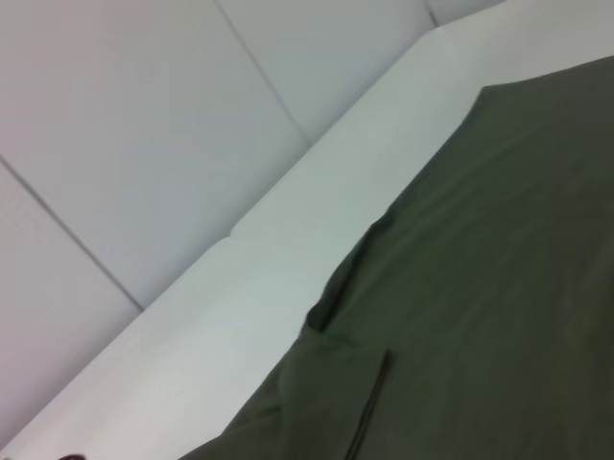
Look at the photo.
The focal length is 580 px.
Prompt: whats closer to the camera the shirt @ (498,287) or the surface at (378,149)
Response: The closer one is the shirt @ (498,287).

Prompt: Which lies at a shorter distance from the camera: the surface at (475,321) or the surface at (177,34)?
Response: Pretty sure it's the surface at (475,321).

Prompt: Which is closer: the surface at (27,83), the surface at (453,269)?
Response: The closer one is the surface at (453,269).

